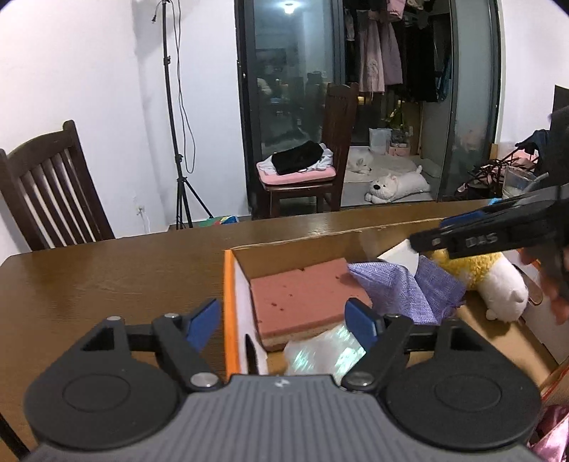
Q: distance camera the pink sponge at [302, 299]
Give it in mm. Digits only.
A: 229
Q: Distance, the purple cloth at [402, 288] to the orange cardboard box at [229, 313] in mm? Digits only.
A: 138
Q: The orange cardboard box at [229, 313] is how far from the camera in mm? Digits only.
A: 173
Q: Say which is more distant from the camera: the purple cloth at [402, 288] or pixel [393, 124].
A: pixel [393, 124]
